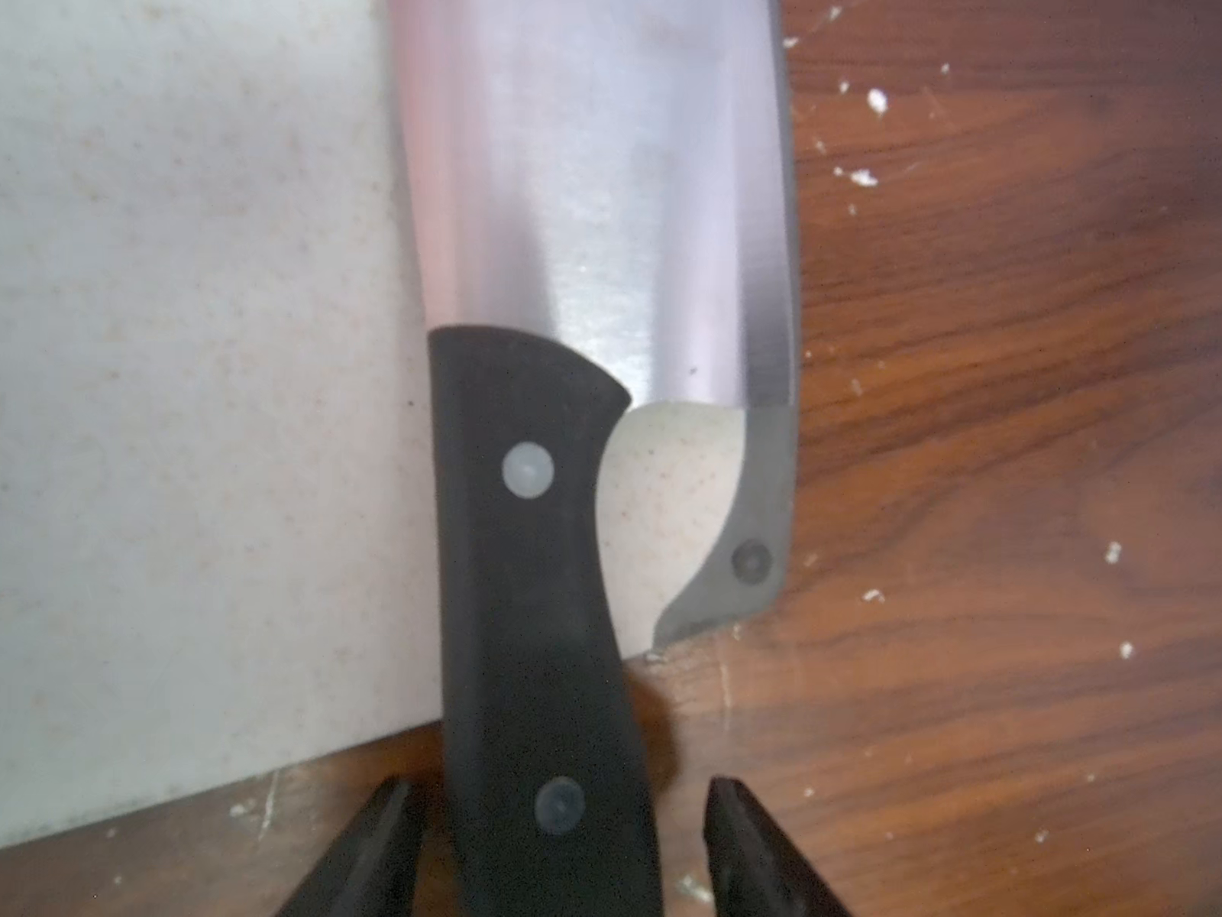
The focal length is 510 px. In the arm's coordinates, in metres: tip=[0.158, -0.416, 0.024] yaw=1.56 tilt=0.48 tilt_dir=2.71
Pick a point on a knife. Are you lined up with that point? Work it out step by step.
Knife: pixel (589, 197)
Going straight down, the gripper lands at: (562, 781)
Error right in the image ≈ 0.004 m
Error up in the image ≈ 0.098 m
Image right, in the arm's axes = (cos(yaw), sin(yaw)) = (cos(1.56), sin(1.56)) = (0.011, 1.000)
Image up, in the arm's axes = (-sin(yaw), cos(yaw)) = (-1.000, 0.011)
Move = error right · image right + error up · image up = 0.004 · (0.011, 1.000) + 0.098 · (-1.000, 0.011) = (-0.098, 0.005) m
Target = tip + move = (0.158, -0.416) + (-0.098, 0.005) = (0.060, -0.411) m
Distance to move = √((-0.098)² + 0.005²) = 0.098 m
Lined up (within 0.02 m)? 0.098 ≥ 0.02, so no
